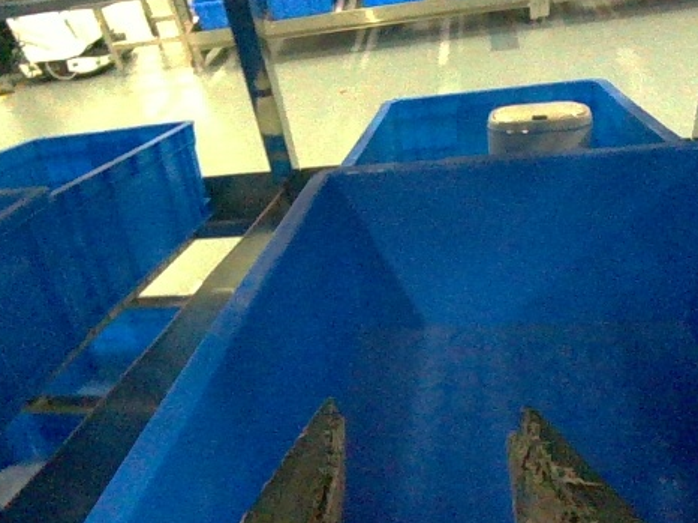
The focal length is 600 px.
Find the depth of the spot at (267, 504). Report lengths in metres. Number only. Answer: 0.073
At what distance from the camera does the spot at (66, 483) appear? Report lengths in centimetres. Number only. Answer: 44.1
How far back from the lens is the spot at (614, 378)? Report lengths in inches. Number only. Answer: 19.4
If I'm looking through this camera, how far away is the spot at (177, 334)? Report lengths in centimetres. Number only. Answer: 61.7
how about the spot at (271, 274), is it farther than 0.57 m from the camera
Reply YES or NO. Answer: NO
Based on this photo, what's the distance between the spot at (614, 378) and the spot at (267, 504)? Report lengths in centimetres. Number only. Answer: 48.7
